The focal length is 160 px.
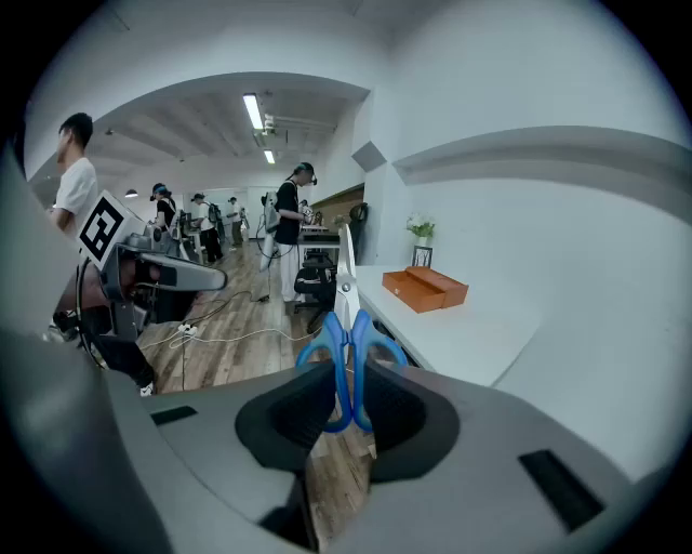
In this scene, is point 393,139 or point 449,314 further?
point 393,139

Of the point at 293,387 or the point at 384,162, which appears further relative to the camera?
the point at 384,162

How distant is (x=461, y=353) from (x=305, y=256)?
1989 millimetres

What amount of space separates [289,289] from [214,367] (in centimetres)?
138.3

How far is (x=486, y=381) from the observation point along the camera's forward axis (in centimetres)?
27.4

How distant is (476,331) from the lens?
0.461m

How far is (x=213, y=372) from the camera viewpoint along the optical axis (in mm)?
1065

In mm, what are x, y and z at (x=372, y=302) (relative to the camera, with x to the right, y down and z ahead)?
(93, 93, 613)

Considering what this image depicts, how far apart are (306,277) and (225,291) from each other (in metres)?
1.836

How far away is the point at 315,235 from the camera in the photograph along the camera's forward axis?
83.60 inches

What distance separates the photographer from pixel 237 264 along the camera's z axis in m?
3.811

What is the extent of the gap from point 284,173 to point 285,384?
6.999m

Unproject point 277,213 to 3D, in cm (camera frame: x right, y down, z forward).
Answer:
(-83.7, -76.3, 177.7)

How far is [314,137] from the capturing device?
4087 millimetres

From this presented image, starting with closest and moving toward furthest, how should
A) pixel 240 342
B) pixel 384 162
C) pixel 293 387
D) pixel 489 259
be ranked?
pixel 293 387, pixel 489 259, pixel 384 162, pixel 240 342

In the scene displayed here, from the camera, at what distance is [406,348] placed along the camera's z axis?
421mm

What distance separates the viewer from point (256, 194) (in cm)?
529.7

